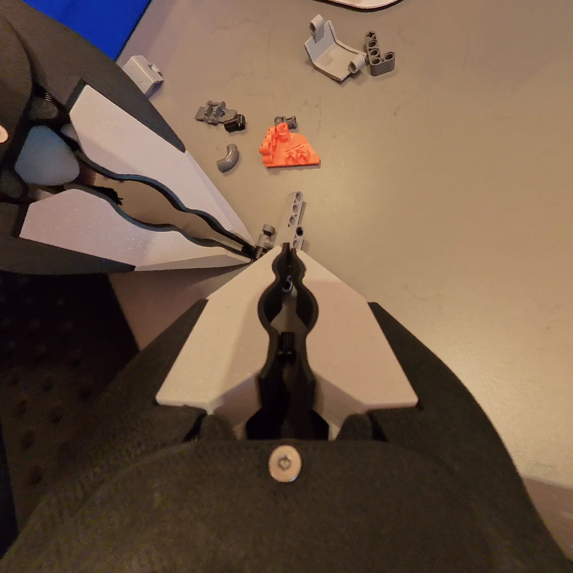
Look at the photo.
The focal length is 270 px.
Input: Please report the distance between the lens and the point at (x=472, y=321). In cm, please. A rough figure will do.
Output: Approx. 13 cm.
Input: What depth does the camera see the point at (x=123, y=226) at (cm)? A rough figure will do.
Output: Approx. 12 cm.
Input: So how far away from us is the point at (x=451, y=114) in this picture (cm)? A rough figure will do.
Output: Approx. 15 cm.
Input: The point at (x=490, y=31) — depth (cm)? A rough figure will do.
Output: Approx. 16 cm.
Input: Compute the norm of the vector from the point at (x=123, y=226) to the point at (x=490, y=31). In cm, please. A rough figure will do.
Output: Approx. 24 cm.
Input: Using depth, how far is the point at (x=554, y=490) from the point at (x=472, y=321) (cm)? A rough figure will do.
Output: Approx. 7 cm.
